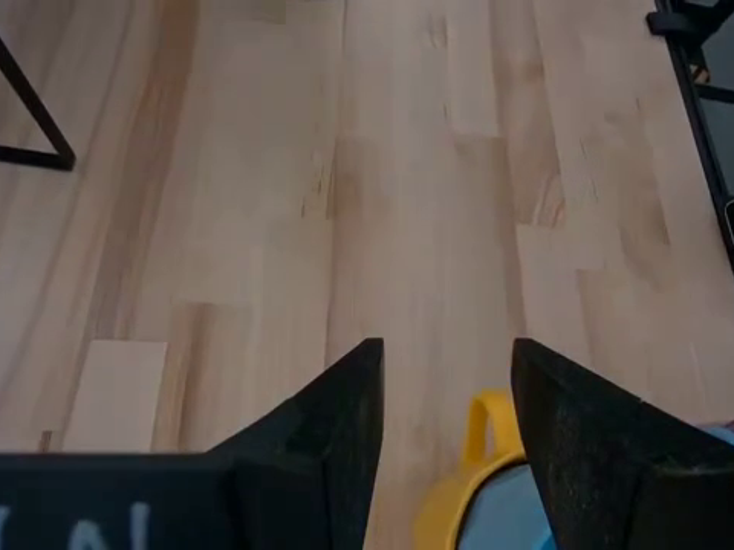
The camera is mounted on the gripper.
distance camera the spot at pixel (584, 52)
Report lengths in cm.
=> about 46.4 centimetres
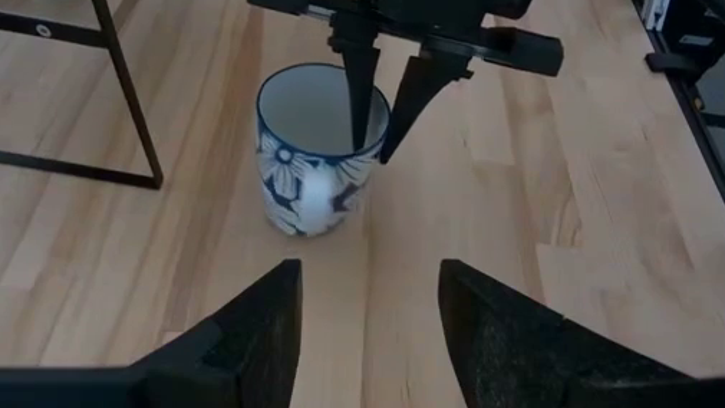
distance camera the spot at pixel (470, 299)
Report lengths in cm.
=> about 8.8 centimetres
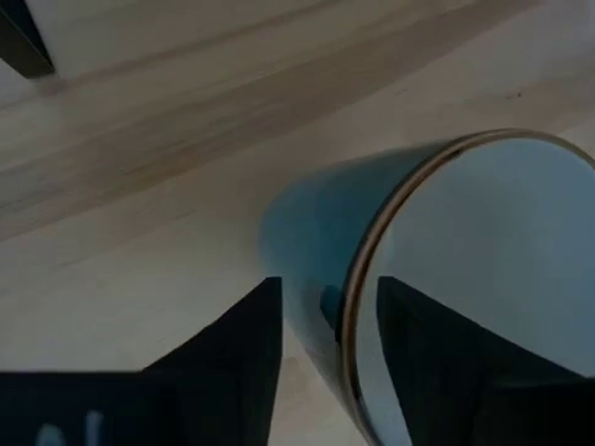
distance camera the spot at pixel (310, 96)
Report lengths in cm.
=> about 20.1 centimetres
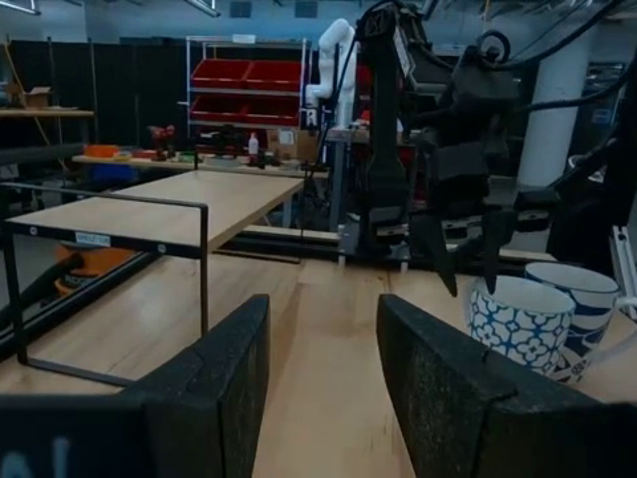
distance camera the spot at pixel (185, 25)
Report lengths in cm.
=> about 427.3 centimetres
